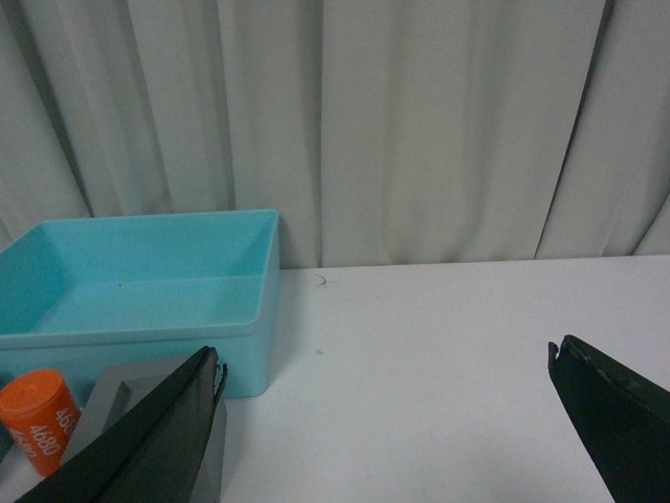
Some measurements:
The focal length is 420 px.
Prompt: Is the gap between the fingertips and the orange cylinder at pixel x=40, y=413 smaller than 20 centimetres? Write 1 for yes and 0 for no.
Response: 0

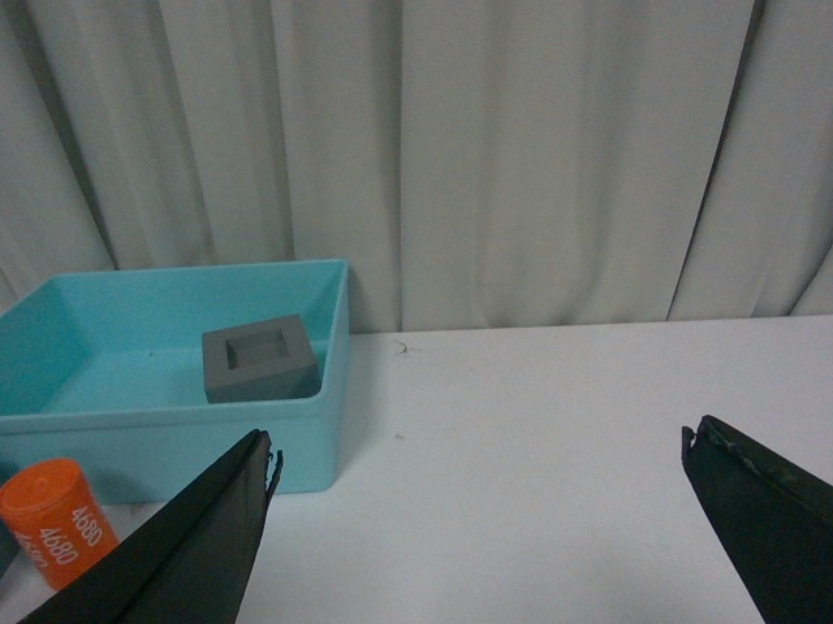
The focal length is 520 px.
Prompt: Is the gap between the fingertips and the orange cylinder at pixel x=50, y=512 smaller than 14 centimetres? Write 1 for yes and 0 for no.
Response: 0

